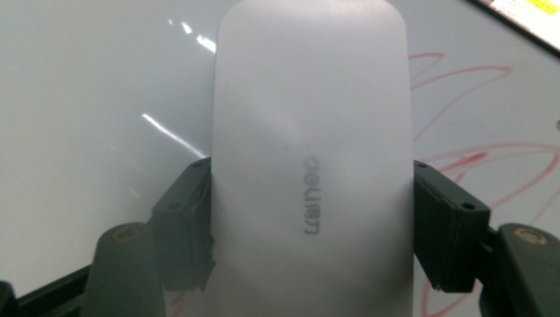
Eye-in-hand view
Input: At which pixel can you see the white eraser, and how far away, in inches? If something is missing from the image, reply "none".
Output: [311, 159], 3.2 inches
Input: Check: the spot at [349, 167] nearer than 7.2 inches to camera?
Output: yes
